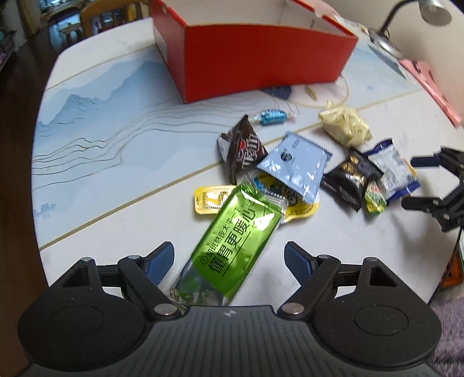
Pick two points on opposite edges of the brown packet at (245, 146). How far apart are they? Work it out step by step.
True span ≈ 4.0 cm
Opposite edges: (223, 158), (259, 139)
Span in the image = √((259 − 223)² + (158 − 139)²) = 41 px
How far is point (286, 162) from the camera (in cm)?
20.3
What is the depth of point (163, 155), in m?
0.221
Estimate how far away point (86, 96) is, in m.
0.251
